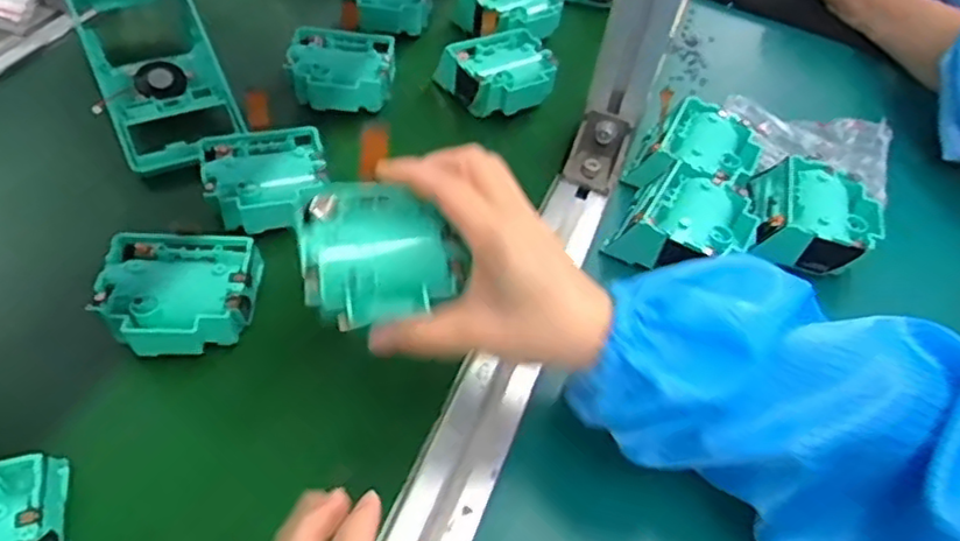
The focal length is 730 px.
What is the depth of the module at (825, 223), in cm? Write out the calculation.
Edge pixels: (753, 210), (883, 210)
Physical span ≈ 8.7 cm
Span in pixels = 883 − 753 = 130 px
Depth = focal length × physical span / span in pixels = 730 × 8.7 / 130 = 48.9 cm
